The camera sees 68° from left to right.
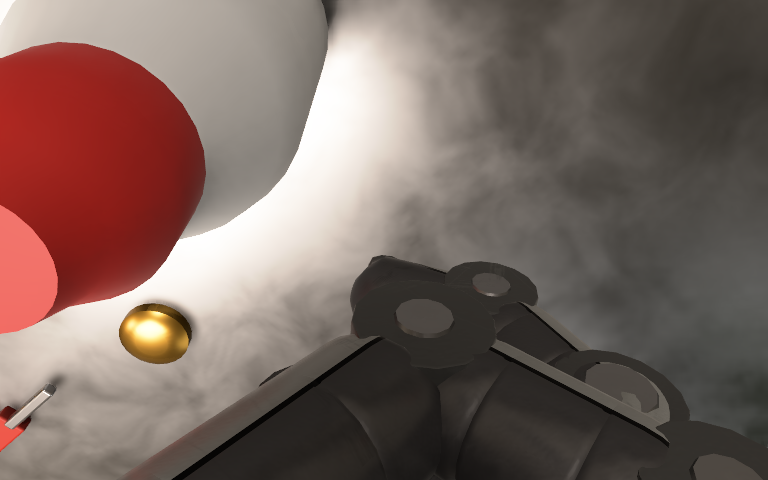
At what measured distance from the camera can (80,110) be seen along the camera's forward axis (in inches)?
3.99

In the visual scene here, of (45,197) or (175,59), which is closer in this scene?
(45,197)

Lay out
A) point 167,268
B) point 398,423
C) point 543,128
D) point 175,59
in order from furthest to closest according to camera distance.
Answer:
point 167,268, point 543,128, point 175,59, point 398,423

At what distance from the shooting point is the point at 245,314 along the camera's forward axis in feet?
1.208

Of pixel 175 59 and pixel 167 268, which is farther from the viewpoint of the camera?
pixel 167 268

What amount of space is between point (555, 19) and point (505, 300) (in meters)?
0.220

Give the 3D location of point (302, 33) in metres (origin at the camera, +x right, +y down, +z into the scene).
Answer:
(-0.028, -0.072, 0.197)

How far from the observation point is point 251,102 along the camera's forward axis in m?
0.149

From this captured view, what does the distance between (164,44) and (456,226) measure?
233mm

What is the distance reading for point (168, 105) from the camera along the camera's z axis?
122mm

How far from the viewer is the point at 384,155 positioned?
0.317m

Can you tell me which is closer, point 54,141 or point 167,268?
point 54,141

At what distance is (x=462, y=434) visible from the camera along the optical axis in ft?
0.196

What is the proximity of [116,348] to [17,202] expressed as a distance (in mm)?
325

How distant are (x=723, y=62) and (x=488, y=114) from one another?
12.4 cm

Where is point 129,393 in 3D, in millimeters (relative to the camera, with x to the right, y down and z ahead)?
(-180, 108, 399)

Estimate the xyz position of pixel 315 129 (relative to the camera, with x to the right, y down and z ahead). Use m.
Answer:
(-0.037, -0.060, 0.309)

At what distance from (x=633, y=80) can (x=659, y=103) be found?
21 mm

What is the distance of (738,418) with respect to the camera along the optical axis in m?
0.427

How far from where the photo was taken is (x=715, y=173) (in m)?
0.327

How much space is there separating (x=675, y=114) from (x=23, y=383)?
1.478 ft

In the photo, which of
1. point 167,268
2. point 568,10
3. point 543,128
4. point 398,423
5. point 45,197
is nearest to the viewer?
point 398,423

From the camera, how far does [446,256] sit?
35.0 centimetres
